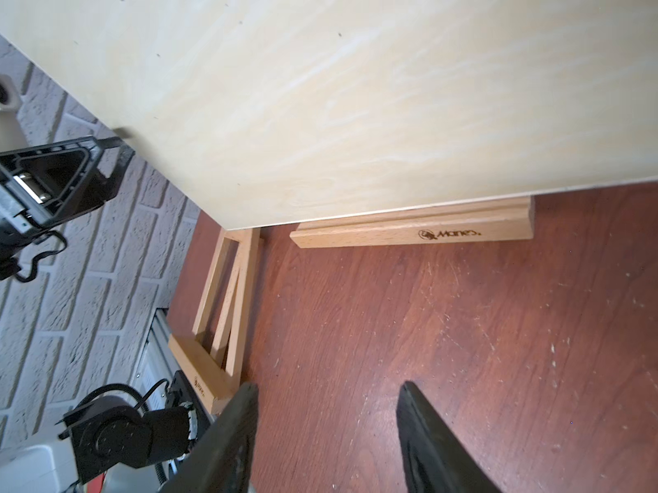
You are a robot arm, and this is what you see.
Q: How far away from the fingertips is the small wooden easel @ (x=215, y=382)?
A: 0.312 meters
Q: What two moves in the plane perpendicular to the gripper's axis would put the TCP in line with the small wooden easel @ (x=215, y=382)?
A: left by 0.145 meters, then down by 0.215 meters
